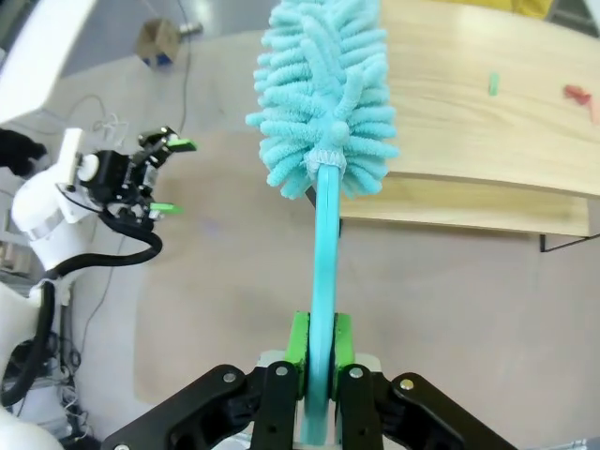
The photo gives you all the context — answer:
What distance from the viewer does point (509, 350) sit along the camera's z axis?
467 millimetres

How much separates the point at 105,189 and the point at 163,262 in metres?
0.311

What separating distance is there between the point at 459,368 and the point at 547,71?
46.0 centimetres

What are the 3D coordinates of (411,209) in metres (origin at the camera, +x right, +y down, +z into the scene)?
(0.156, -0.033, 0.431)

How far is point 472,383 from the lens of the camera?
0.480 m

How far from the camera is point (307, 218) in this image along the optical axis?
0.621 m

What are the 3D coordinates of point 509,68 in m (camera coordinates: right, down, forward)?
(0.193, -0.148, 0.237)

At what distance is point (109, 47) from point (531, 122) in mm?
1887

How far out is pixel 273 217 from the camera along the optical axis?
644 mm

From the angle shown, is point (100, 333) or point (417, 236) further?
point (100, 333)

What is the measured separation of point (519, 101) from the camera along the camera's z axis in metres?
0.234

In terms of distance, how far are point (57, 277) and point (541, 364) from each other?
0.791m

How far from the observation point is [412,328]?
531 mm

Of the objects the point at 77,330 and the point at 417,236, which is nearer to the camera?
the point at 417,236

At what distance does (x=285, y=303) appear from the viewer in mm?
611

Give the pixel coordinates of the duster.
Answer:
(323, 102)

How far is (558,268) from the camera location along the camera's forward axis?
1.491 ft

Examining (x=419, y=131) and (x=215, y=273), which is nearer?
(x=419, y=131)
